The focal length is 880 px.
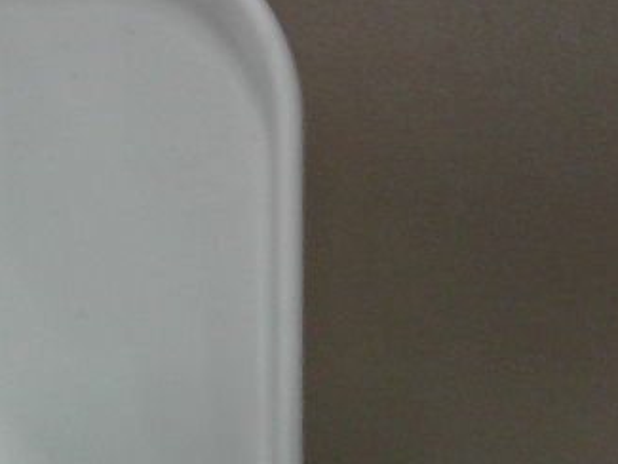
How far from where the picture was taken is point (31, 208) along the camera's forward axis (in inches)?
7.70

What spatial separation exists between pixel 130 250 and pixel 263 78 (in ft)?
0.159

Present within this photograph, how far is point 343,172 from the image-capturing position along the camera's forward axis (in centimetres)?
20.1

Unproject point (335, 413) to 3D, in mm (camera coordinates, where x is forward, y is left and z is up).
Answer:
(213, -6, -43)

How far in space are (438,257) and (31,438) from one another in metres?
0.102

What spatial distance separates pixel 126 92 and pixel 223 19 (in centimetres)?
2.7

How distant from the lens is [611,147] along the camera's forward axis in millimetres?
191

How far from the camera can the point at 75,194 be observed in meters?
0.194

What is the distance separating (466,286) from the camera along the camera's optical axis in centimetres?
20.2

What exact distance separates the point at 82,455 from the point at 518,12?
13.7 cm

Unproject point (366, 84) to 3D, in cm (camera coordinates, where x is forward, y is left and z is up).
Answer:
(19.6, -1.3, 3.3)

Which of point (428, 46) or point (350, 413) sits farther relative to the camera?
point (350, 413)

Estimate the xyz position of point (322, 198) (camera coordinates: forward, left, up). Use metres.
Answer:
(0.203, -0.003, 0.008)

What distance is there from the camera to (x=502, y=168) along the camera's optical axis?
7.68 inches

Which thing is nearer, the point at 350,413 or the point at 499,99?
the point at 499,99

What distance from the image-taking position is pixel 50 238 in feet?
0.644

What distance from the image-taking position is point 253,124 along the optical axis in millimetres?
192

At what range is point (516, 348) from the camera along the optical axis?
20.3 centimetres

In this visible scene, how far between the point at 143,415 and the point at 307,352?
0.134ft
